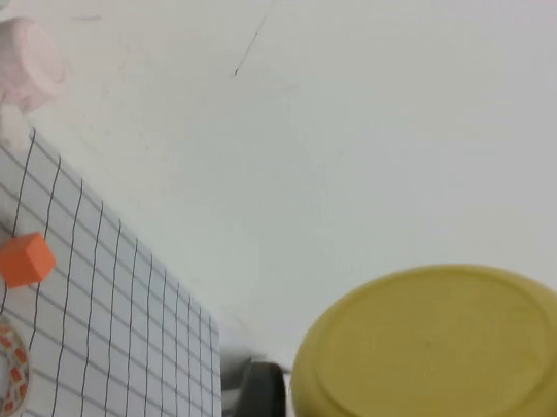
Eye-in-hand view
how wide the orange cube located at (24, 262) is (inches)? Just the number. 1.9
